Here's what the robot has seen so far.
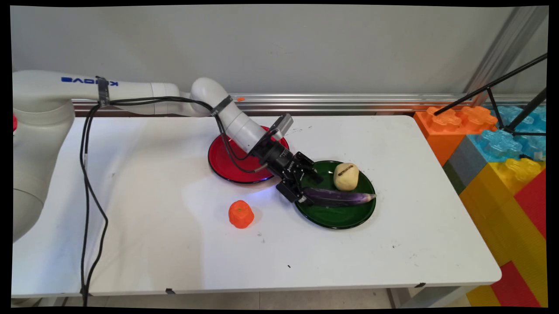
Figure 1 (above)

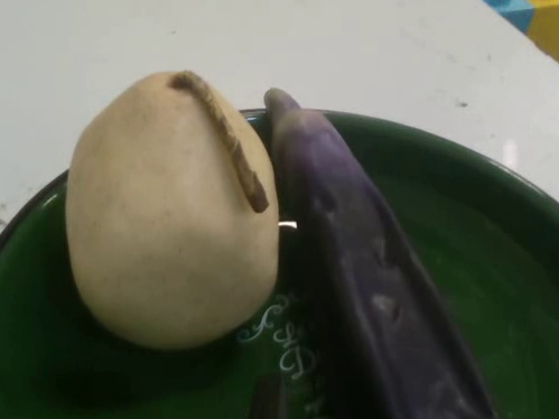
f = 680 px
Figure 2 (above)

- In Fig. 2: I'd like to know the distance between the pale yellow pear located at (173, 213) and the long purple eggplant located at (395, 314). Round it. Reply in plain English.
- That's roughly 3 inches.
